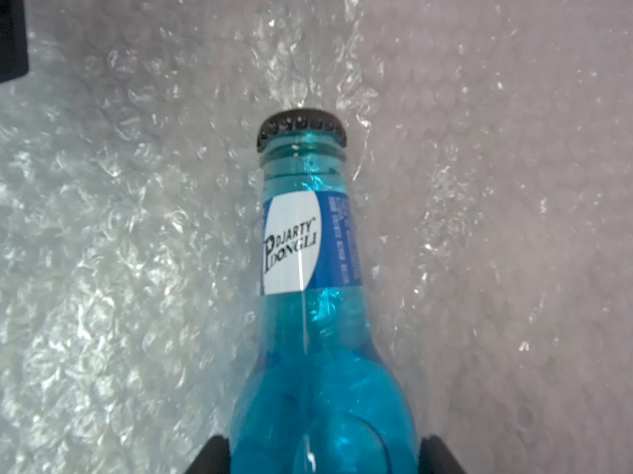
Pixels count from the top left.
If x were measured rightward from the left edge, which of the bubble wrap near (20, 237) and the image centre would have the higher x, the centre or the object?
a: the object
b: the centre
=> b
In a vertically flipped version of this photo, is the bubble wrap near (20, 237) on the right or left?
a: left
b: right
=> a
